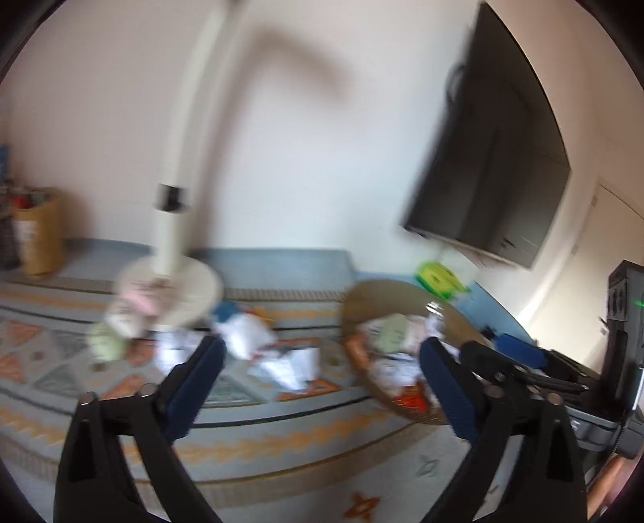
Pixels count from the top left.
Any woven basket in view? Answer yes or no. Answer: yes
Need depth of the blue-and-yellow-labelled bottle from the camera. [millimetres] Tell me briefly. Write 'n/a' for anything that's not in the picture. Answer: n/a
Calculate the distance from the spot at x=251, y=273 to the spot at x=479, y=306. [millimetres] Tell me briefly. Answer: roughly 575 mm
